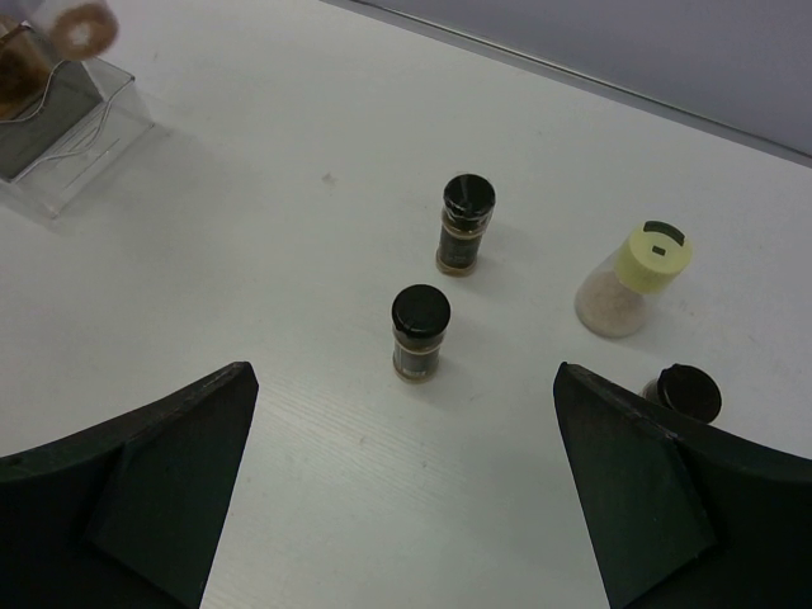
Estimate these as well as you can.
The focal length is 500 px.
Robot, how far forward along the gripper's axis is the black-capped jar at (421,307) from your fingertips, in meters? 0.140 m
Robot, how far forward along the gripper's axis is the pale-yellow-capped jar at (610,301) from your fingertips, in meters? 0.190 m
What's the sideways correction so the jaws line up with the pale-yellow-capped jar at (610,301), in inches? 6.8 in to the right
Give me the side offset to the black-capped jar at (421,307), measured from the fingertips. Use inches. 0.5 in to the right
